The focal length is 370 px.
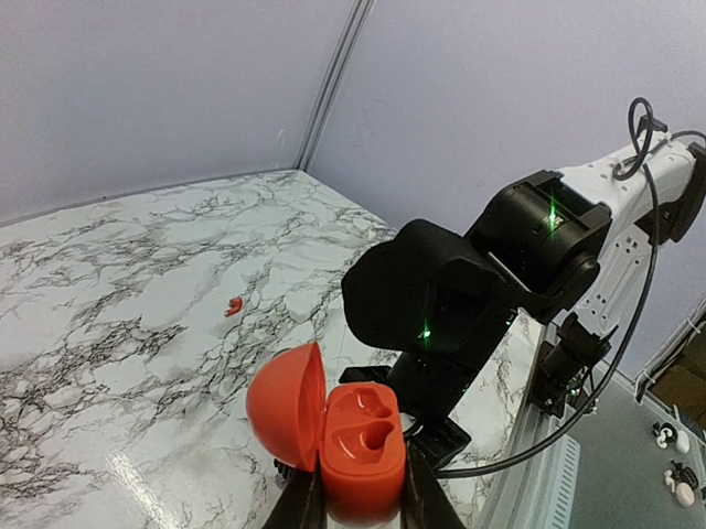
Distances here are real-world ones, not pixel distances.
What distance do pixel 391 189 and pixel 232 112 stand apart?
409 millimetres

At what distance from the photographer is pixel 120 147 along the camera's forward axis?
0.528m

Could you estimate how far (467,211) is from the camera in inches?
31.31

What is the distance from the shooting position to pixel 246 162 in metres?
0.815

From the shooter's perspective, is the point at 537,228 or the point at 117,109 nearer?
the point at 537,228

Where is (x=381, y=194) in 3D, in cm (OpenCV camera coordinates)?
(5.2, -18.9, 89.9)

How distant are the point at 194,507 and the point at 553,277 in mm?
316

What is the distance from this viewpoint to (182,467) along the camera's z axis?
26.7cm

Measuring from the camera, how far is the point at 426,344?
0.598ft

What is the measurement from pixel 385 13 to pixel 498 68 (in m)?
0.312

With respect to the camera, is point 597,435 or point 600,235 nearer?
point 600,235

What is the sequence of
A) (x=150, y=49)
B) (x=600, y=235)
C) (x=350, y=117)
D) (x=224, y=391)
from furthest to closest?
(x=350, y=117)
(x=150, y=49)
(x=224, y=391)
(x=600, y=235)

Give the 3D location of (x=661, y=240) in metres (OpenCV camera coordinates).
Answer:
(0.336, -0.034, 0.321)

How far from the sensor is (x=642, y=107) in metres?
0.526

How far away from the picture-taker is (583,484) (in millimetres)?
396

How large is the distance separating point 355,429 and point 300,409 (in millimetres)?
16

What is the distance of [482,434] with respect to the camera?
419mm

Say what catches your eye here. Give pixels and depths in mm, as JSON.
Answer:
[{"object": "red charging case", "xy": [362, 441], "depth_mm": 83}]
